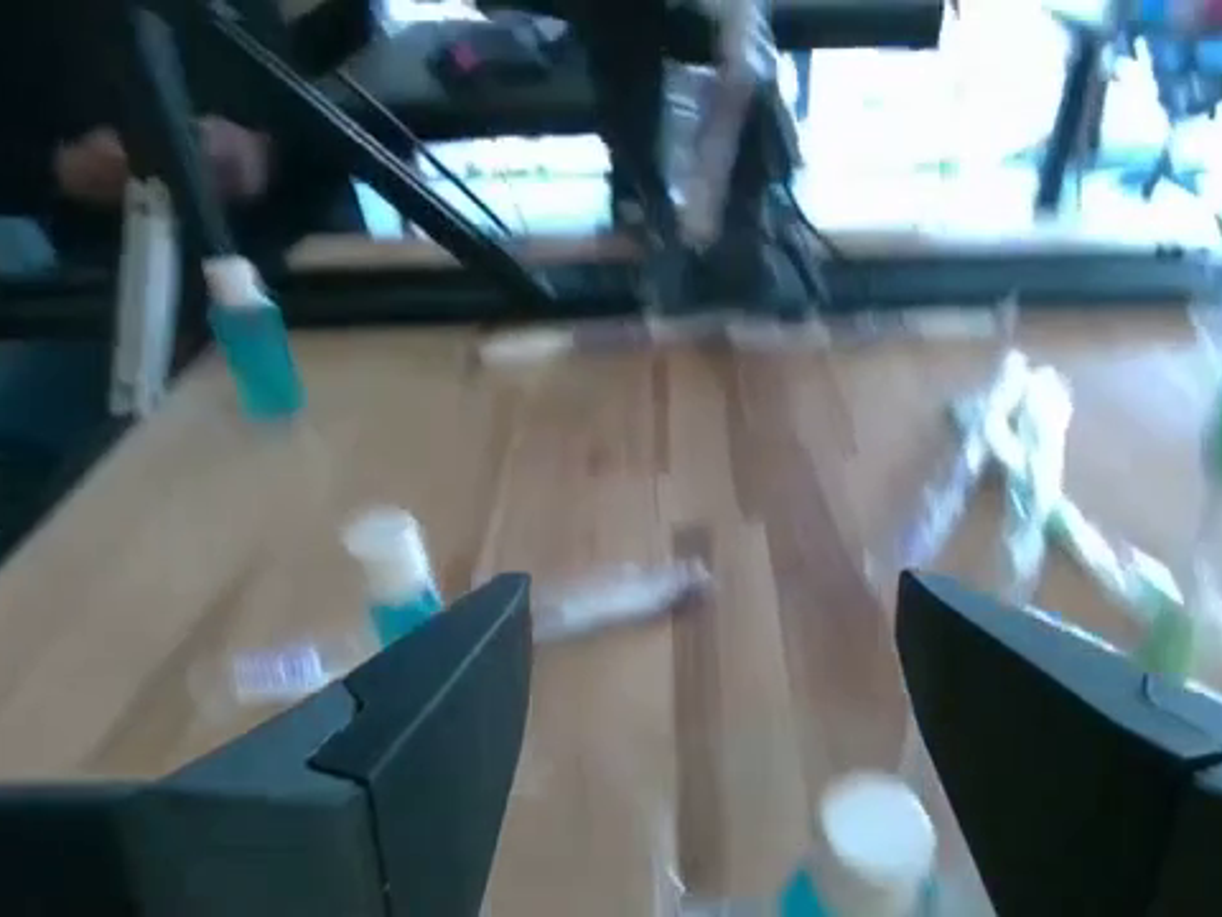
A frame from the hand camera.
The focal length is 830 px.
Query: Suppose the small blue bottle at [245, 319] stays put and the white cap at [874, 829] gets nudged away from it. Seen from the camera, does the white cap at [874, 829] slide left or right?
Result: right
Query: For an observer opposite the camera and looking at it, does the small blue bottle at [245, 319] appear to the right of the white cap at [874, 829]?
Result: yes
